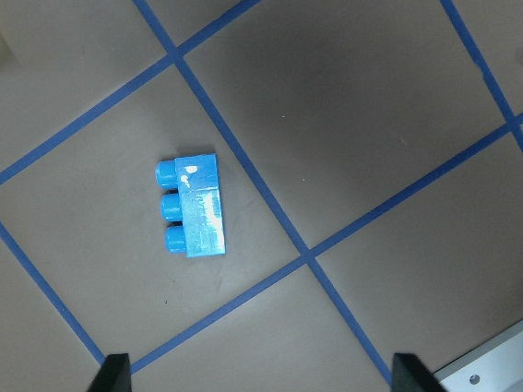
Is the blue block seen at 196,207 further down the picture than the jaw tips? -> Nope
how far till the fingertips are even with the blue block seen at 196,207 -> 0.240 metres
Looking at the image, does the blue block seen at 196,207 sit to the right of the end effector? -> Nope
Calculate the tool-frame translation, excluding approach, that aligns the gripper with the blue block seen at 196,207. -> 0.046 metres left and 0.032 metres up
